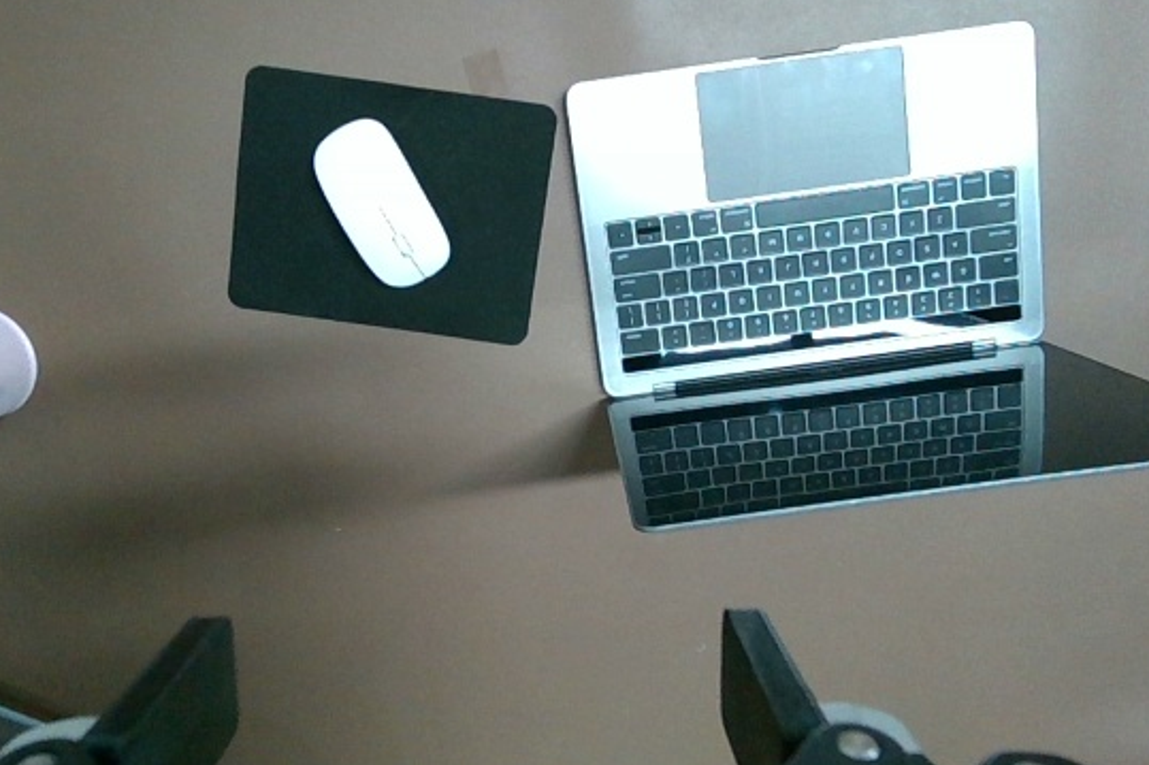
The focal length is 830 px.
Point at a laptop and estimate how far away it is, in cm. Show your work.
Location: (811, 216)
Opposite edges: (585, 246), (1039, 185)
Span in the image = sqrt((1039 - 585)^2 + (246 - 185)^2) = 458 px
Actual span: about 30.1 cm
Distance = focal length * actual span / span in the image = 830 * 30.1 / 458 = 54.5 cm
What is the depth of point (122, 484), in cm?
58.6
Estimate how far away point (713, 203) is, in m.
0.541
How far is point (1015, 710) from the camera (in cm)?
60.5
